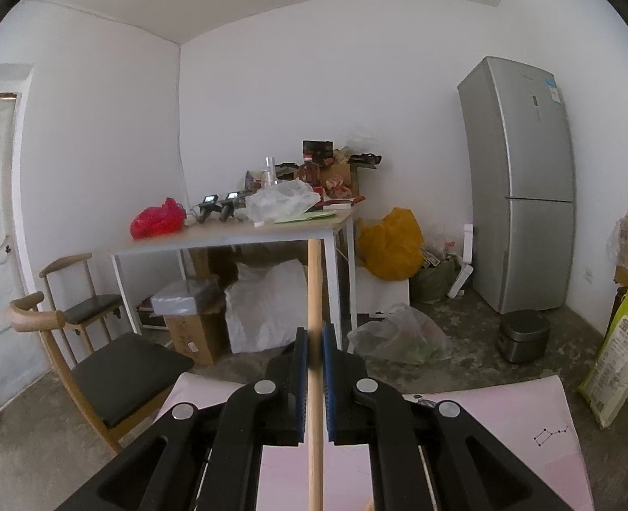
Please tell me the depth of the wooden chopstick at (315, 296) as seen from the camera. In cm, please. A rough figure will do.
14
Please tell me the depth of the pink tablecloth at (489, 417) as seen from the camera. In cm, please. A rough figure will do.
29
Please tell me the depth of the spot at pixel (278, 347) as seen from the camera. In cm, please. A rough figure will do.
142
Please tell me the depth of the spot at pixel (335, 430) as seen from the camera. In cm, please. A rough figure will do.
6
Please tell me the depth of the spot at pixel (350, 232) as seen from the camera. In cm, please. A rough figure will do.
132
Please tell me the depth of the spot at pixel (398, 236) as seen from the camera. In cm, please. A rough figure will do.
158
